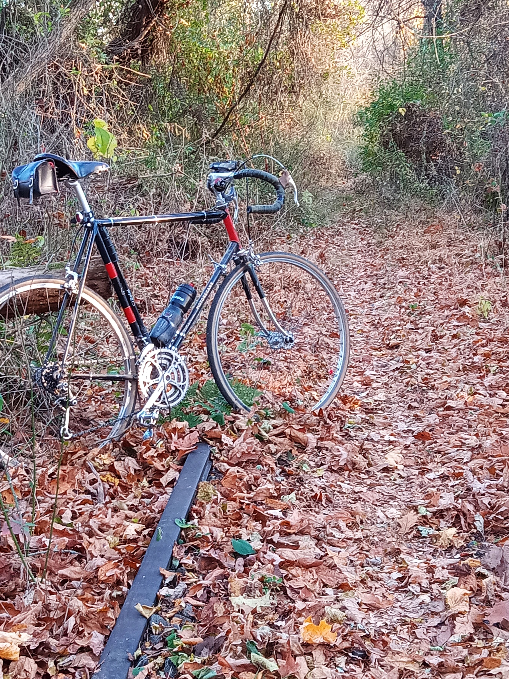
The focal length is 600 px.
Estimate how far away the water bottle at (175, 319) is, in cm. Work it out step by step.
Opposite edges: (191, 285), (155, 345)
Physical size ≈ 41.2 cm
Size in pixels = √((191 - 155)² + (345 - 285)²) = 70 px
Distance = focal length · physical size / size in pixels = 600 · 41.2 / 70 = 353.1 cm
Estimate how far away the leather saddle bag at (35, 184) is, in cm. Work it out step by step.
Opposite edges: (12, 185), (57, 179)
Physical size ≈ 21.7 cm
Size in pixels = √((57 - 12)² + (185 - 179)²) = 45 px
Distance = focal length · physical size / size in pixels = 600 · 21.7 / 45 = 289.3 cm
